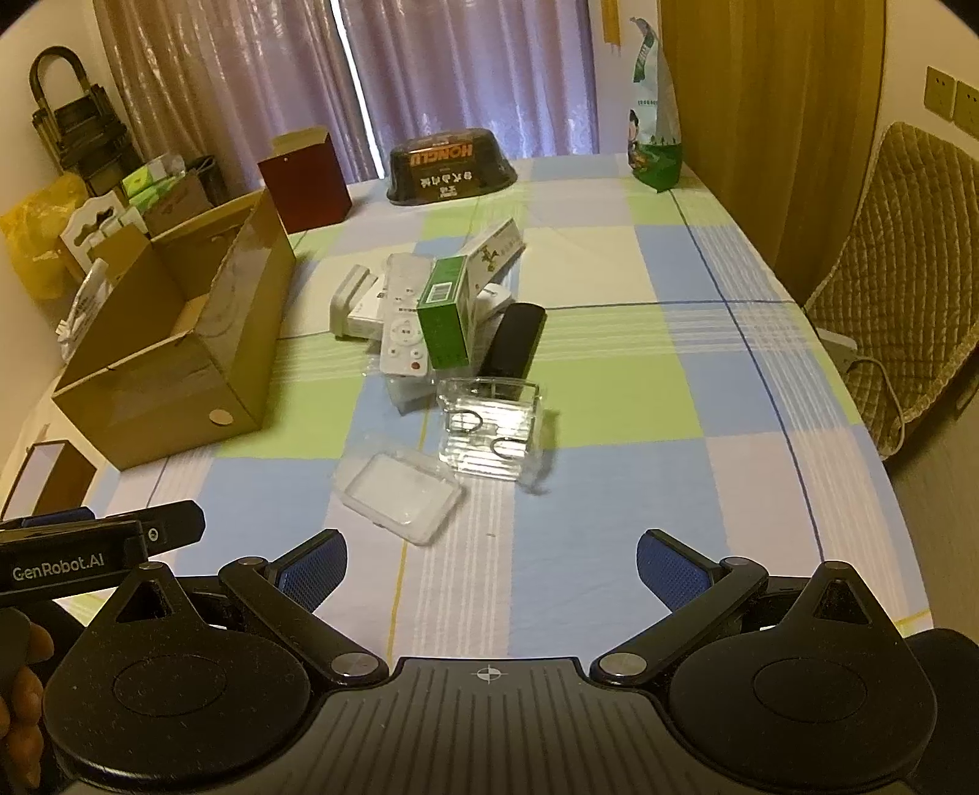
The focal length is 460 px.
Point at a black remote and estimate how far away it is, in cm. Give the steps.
Position in the image: (514, 340)
Edge pixels: (494, 335), (534, 351)
Size in the image = sqrt((534 - 494)^2 + (351 - 335)^2) = 43 px
Real size: about 4.1 cm
Distance from the camera = focal length * real size / size in the image = 460 * 4.1 / 43 = 43.9 cm
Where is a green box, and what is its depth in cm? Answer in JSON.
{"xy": [446, 296], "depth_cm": 33.7}
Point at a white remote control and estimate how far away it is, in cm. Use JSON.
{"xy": [402, 343], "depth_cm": 37.4}
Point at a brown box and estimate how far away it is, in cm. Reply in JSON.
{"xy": [304, 178], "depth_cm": 59.8}
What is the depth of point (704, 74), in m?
0.569
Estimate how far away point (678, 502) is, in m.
0.301
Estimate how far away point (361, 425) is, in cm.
39.0
